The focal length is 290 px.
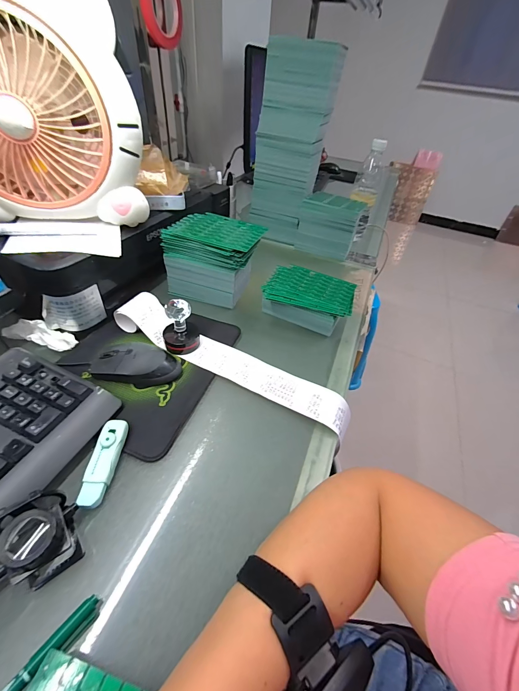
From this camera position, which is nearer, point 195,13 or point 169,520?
point 169,520

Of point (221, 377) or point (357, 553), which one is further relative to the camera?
point (221, 377)

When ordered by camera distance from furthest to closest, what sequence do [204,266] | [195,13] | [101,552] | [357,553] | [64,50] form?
1. [195,13]
2. [204,266]
3. [64,50]
4. [101,552]
5. [357,553]

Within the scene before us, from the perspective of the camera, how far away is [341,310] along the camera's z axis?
466 mm

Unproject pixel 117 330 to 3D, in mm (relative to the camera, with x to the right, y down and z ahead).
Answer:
(-221, -24, 457)

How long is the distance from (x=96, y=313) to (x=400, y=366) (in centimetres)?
122.6

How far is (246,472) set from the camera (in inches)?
12.69

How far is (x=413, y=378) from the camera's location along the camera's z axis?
1265 millimetres

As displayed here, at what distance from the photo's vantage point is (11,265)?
369 millimetres

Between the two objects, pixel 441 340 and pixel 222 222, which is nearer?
pixel 222 222

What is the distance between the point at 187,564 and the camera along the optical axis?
0.26m

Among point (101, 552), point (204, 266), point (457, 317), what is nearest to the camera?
point (101, 552)

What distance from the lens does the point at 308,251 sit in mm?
727

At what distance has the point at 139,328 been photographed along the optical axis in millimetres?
440

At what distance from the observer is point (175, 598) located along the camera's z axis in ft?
0.79

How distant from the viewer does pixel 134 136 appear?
1.260ft

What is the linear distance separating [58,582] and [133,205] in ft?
1.43

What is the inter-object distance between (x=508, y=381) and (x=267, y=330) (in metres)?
1.62

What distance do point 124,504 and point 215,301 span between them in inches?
13.47

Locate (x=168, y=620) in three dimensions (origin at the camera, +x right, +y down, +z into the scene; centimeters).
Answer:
(-7.2, 21.6, 22.9)

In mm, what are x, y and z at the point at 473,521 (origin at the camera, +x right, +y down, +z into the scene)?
(154, 127, 210)

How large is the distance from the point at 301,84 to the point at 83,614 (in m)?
0.78

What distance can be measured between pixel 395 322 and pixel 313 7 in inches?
65.24
